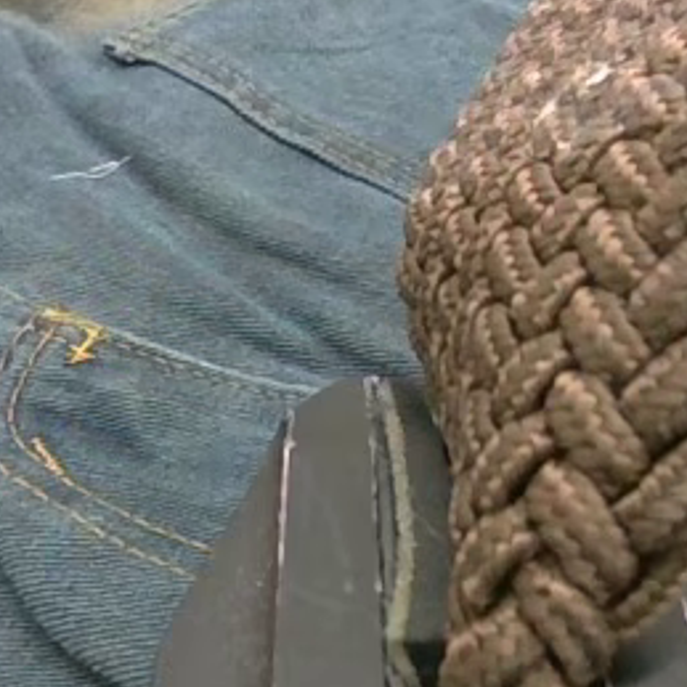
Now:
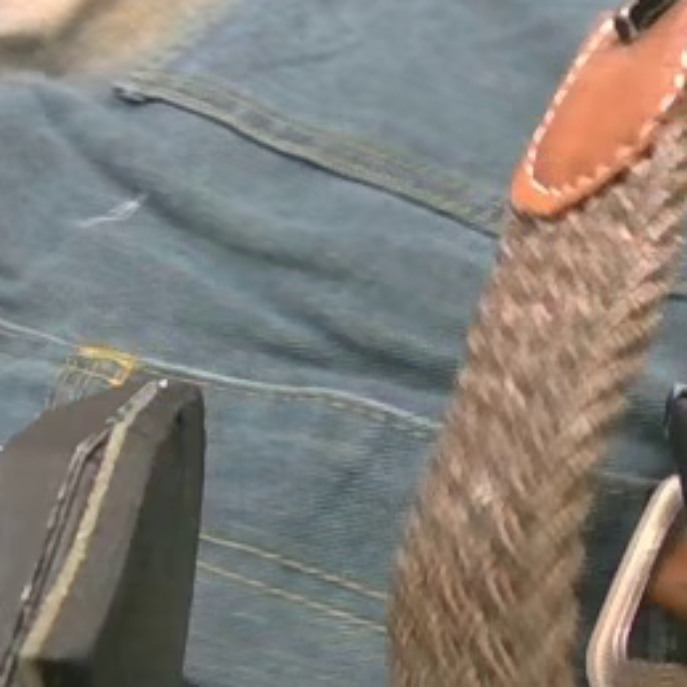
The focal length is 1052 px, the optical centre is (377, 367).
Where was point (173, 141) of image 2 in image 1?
[166, 108]
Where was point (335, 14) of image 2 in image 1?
[348, 13]
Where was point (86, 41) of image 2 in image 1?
out of view
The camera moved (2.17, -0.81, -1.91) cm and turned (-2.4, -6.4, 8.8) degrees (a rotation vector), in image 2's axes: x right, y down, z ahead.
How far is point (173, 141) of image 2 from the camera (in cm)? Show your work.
Same point in image 1: (166, 108)
Lens distortion: small
Without the rotation = (166, 108) rotated by (2.4, 6.4, -8.8) degrees = (244, 92)
Parallax in x = 244 - 173 = 71 px
Pixels from centre = 244 - 377 = -133 px
Depth = (focal length * move right - pixels from centre * move ahead) / parallax = (1052 * 2.17 - (-133) * (-1.91)) / 71 = (2282.84 - 254.03) / 71 = 2028.81 / 71 = 28.6 cm
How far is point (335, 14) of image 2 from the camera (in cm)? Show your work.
Same point in image 1: (348, 13)
Lens distortion: small
Without the rotation = (348, 13) rotated by (2.4, 6.4, -8.8) degrees = (408, -37)
Parallax in x = 408 - 335 = 73 px
Pixels from centre = 408 - 377 = 31 px
Depth = (focal length * move right - pixels from centre * move ahead) / parallax = (1052 * 2.17 - 31 * (-1.91)) / 73 = (2282.84 - (-59.21)) / 73 = 2342.05 / 73 = 32.1 cm
